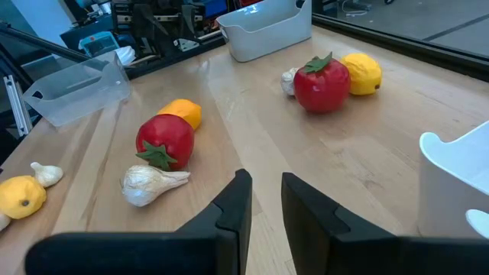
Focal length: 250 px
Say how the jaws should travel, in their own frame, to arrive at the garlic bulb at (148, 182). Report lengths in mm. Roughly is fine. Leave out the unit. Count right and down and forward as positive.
(-113, +77, +130)
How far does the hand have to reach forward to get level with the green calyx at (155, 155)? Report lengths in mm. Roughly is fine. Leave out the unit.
163
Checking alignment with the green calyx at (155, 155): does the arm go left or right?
left
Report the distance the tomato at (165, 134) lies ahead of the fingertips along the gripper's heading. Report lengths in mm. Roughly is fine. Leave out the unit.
169
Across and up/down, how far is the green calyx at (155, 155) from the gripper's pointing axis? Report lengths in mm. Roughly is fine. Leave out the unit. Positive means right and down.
(-115, +61)
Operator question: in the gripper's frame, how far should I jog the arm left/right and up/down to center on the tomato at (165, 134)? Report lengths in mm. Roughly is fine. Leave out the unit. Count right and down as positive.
(-102, +37)
